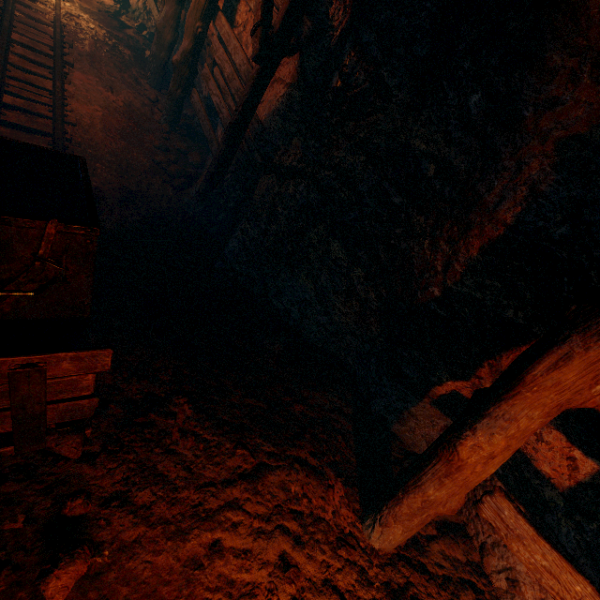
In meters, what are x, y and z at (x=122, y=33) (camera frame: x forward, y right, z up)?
(7.63, -4.52, 6.79)

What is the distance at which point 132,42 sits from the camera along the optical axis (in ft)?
25.2

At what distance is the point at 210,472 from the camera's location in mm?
2303

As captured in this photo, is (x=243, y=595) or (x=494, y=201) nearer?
(x=243, y=595)

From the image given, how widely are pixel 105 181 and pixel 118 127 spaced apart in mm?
1535

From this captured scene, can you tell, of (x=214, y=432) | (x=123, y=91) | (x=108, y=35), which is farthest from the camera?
(x=108, y=35)

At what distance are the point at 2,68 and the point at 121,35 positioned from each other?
4287 mm

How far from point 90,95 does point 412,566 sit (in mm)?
8264

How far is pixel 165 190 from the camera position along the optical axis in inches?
213

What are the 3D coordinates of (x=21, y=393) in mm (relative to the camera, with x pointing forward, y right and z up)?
(1712, -1592, -532)

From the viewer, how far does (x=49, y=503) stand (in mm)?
1856

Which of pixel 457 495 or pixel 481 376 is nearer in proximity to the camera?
pixel 457 495

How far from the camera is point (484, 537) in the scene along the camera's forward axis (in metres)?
2.71

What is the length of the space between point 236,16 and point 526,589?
8315 mm

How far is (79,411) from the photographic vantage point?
2.05 m

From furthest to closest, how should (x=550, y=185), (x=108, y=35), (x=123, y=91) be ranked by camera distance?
(x=108, y=35)
(x=123, y=91)
(x=550, y=185)

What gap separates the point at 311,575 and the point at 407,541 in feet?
3.22

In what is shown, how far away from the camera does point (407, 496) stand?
222 cm

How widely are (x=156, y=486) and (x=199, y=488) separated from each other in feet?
0.98

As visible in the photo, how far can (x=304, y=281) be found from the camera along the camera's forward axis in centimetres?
431

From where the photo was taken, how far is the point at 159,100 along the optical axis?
23.1ft

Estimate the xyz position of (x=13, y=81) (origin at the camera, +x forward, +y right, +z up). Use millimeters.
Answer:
(4738, -4524, 3457)
